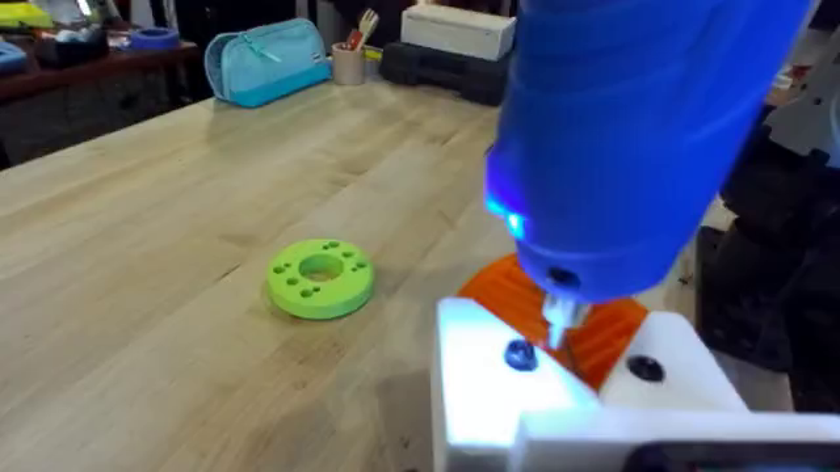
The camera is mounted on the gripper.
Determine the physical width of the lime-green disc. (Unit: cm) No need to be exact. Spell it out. nine centimetres
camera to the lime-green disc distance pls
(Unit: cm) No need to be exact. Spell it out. forty-two centimetres
